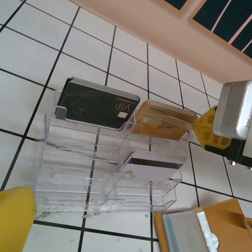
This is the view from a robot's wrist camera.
Question: Work out how the tool tip must move in its own frame to touch the grey credit card at (189, 231). Answer in cm. Format: JSON Count right and up and forward as positive.
Answer: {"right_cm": 6.8, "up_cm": -23.0, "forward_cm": 15.5}

Question: Please give the horizontal and the vertical move that line up the jaws with the card holder at (220, 220). Answer in cm. Format: JSON Use signs: + is right and up.
Answer: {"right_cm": 12.4, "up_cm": -23.9}

Question: How far past the fingertips, in the pointing direction, is the card holder at (220, 220) in cm? Format: JSON
Answer: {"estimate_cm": 18.0}

